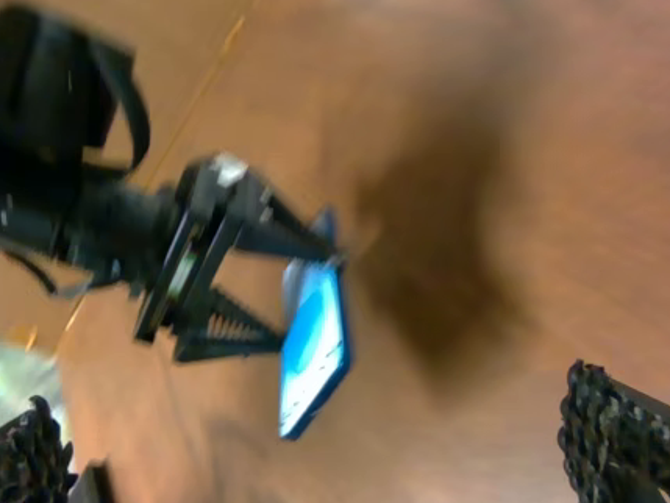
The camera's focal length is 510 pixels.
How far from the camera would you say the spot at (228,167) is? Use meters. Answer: 0.298 meters.
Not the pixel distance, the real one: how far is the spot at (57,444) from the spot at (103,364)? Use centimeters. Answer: 67.4 centimeters.
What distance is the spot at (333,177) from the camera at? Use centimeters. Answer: 49.4 centimeters.
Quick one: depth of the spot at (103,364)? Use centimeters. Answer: 69.2 centimeters.
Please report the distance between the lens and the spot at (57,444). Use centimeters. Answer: 9.0 centimeters.
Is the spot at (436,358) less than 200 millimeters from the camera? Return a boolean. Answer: False
